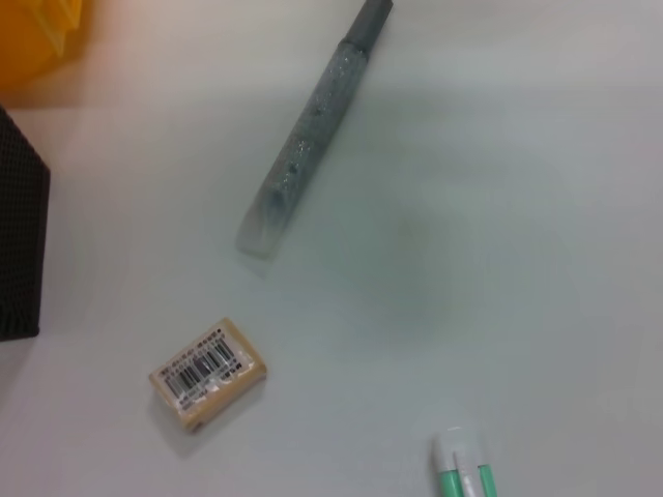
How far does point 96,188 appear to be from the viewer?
0.833ft

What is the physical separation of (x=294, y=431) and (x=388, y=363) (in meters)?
0.039

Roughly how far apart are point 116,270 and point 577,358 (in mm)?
168

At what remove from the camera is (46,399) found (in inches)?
8.59

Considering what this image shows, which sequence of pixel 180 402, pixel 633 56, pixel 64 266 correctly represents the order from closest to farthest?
pixel 180 402
pixel 64 266
pixel 633 56

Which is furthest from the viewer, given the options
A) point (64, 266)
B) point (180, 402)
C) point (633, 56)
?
point (633, 56)

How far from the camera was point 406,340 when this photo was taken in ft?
0.730

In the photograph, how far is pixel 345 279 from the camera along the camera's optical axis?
23.3 cm

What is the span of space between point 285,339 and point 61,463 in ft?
0.273

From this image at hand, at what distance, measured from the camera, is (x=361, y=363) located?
0.220 m

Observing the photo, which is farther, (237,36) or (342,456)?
(237,36)

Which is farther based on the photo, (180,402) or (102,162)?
(102,162)

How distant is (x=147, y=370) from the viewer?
22.1cm

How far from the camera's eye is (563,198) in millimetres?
245

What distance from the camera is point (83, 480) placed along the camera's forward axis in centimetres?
20.7

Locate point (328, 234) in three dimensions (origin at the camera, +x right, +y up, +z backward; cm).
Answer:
(0.2, 0.6, -24.2)

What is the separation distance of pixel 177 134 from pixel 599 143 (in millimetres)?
171

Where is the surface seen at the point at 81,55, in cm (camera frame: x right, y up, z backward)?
(-10.9, 8.8, -28.5)

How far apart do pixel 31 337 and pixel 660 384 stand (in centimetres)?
21.8

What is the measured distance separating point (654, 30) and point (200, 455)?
25.8 cm

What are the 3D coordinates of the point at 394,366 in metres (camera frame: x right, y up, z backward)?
(0.024, -0.040, -0.219)

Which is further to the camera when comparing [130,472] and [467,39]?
[467,39]

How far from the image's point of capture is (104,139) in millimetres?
265
